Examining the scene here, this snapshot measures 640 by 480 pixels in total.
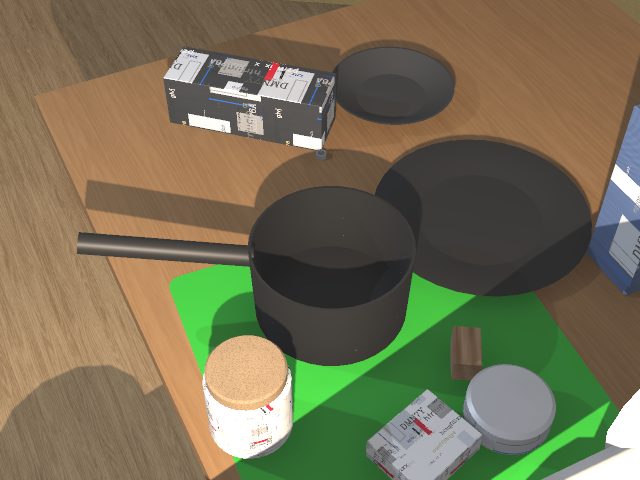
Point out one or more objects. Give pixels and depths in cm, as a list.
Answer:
- block (465,352): 92.0 cm
- can (509,408): 87.0 cm

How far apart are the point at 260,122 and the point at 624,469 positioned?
77.7 cm

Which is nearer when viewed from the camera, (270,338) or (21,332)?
(270,338)

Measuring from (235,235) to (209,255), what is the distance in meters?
0.153

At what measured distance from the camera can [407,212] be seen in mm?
1081

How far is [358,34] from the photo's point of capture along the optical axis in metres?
1.335

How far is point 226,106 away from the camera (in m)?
1.153

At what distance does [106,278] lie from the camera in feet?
6.166

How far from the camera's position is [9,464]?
159.6 cm

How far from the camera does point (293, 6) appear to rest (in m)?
2.540

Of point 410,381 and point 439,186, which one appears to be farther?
point 439,186

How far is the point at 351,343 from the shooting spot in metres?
0.917

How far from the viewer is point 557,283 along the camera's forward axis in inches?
40.13

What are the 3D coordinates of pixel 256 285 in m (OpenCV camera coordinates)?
(-0.063, 0.045, 0.918)

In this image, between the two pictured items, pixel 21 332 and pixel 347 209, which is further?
pixel 21 332

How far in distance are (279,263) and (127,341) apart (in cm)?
82.6

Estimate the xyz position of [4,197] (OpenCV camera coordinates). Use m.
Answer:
(-0.699, -0.094, 2.037)

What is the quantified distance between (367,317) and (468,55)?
0.555m
